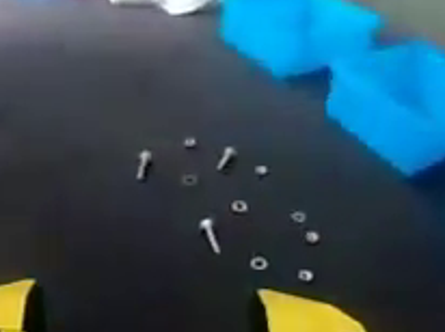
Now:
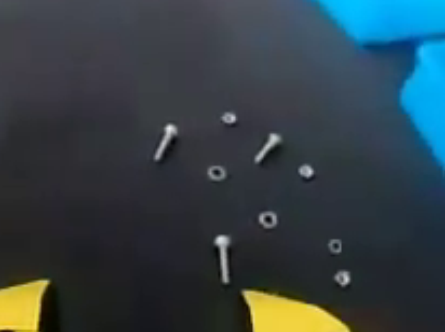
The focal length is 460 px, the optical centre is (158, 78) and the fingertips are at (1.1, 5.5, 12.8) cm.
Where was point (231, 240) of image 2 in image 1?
[214, 222]
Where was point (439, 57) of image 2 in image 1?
[352, 67]
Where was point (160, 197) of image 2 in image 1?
[146, 204]
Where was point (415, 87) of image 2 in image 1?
[337, 95]
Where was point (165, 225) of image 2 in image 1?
[153, 223]
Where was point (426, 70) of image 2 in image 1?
[343, 79]
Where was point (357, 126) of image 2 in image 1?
[296, 134]
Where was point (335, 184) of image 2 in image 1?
[288, 174]
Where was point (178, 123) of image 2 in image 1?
[150, 150]
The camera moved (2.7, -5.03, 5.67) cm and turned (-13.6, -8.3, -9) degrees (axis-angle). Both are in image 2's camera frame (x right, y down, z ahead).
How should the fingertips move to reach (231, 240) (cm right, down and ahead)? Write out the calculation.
In image 1: (214, 222)
Lens distortion: noticeable, but triangulation still works here
Corrected for the turn = (214, 222) rotated by (13.6, 8.3, 9) degrees = (264, 123)
Disparity in y = 123 - 240 = -117 px
Pixels from centre = 123 - 78 = 45 px
Depth = (focal length * move down - pixels from centre * move ahead) / disparity = (460 * (-5.03) - 45 * 5.67) / (-117) = (-2313.8 - 255.15) / (-117) = -2568.95 / (-117) = 22.0 cm
Right of the camera ≈ 3.7 cm
Down from the camera ≈ 8.2 cm
From the fingertips = (right, down, depth) - fingertips = (3.7, 8.2, 22.0) - (1.1, 5.5, 12.8) = (2.6, 2.7, 9.2) cm
If I closed now, would that point be between the fingertips? no
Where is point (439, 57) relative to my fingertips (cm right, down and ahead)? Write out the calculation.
In image 1: (352, 67)
Lens distortion: too large to triangulate
Depth by eye ≈ 28.9 cm
Right of the camera ≈ 20.4 cm
Down from the camera ≈ -1.5 cm
From the fingertips = (right, down, depth) - fingertips = (20.4, -1.5, 28.9) - (1.1, 5.5, 12.8) = (19.3, -7.0, 16.1) cm
If I closed now, would that point be between the fingertips? no
